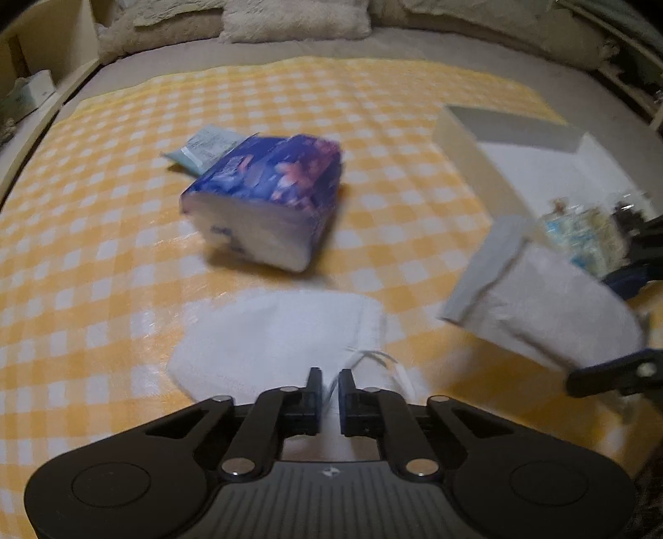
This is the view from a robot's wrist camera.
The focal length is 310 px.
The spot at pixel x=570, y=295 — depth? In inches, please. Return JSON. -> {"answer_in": 5.0}
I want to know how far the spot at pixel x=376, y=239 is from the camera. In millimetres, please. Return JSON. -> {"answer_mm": 244}
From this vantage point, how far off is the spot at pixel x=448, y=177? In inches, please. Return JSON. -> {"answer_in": 12.0}
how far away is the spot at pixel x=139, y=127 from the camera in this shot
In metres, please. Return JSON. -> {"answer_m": 0.325}
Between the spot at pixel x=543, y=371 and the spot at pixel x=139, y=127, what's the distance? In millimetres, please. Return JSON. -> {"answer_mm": 512}
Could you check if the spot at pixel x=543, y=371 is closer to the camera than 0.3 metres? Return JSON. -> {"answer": true}
